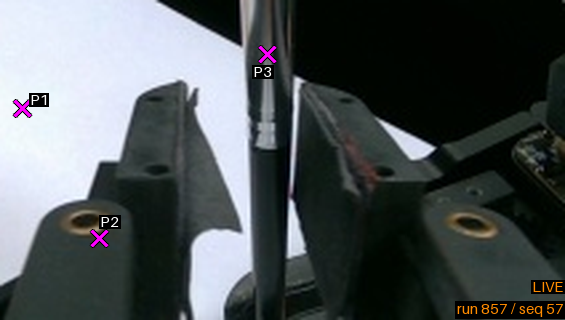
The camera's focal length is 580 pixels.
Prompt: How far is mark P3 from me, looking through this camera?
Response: Around 0.075 metres.

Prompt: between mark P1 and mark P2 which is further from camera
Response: Mark P1.

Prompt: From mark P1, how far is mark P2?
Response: Around 0.292 metres.

